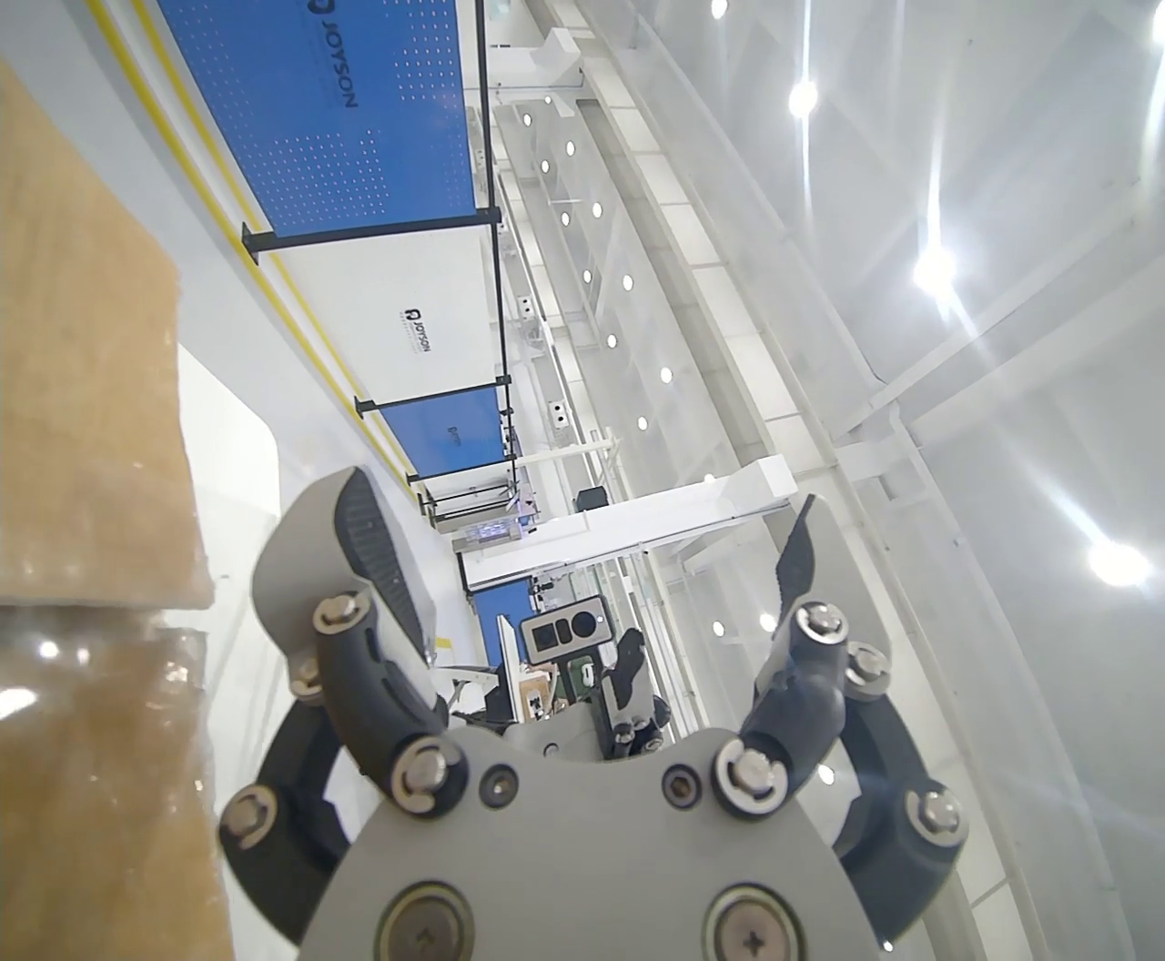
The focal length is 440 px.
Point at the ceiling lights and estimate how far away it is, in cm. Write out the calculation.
Location: (934, 268)
Endpoints: (930, 295), (937, 245)
Span in the image = sqrt((937 - 930)^2 + (295 - 245)^2) = 50 px
Actual span: about 67.1 cm
Depth = focal length * actual span / span in the image = 440 * 67.1 / 50 = 590.5 cm
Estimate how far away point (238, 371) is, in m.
1.677
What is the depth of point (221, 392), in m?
0.428
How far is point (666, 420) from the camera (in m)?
8.784
